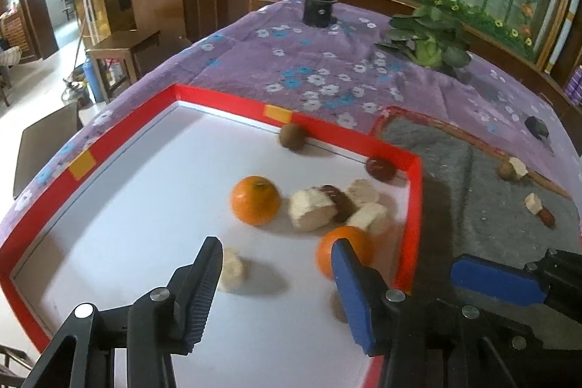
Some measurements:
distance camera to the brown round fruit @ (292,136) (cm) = 22.3
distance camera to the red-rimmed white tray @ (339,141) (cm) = 22.9
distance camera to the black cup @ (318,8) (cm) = 44.0
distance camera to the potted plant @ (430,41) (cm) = 35.5
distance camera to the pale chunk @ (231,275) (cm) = 13.8
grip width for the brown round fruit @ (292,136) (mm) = 26
